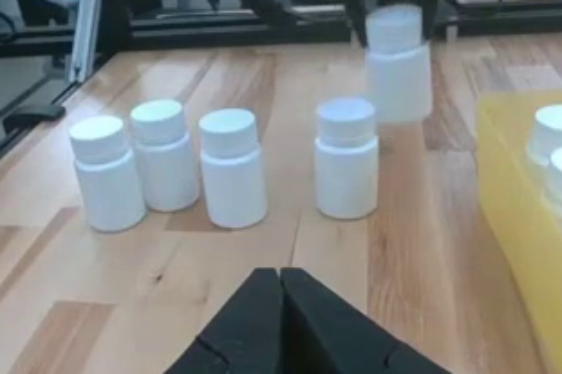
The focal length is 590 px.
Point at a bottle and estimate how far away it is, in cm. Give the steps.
Location: (114, 210)
Endpoints: (96, 118), (119, 230)
Span in pixels = sqrt((119 - 96)^2 + (230 - 118)^2) = 114 px
Actual span: about 7.6 cm
Distance from the camera = focal length * actual span / span in pixels = 590 * 7.6 / 114 = 39.3 cm
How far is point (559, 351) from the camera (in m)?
0.26
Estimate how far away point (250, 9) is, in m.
0.73
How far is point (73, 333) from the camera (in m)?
0.32
